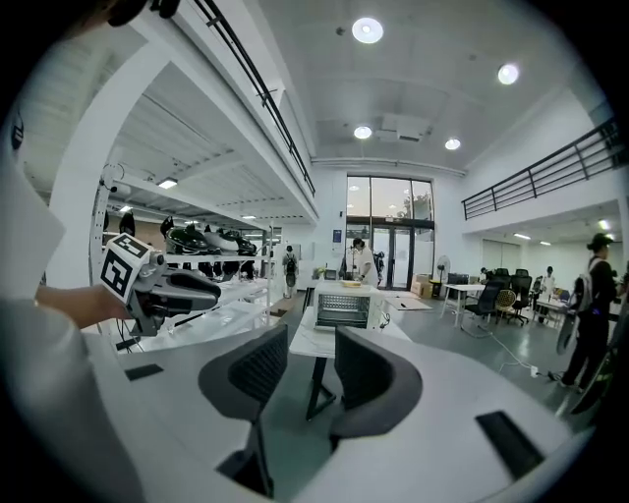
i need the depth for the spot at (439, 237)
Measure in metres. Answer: 4.47
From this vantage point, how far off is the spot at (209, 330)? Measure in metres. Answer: 1.26
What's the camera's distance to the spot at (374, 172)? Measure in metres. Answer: 5.05
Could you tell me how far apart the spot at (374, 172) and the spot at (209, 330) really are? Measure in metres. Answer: 6.48
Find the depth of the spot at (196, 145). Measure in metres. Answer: 1.40
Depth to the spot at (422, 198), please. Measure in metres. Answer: 4.87
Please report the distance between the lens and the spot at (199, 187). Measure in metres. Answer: 2.53
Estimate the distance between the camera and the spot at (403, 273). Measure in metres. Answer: 5.02
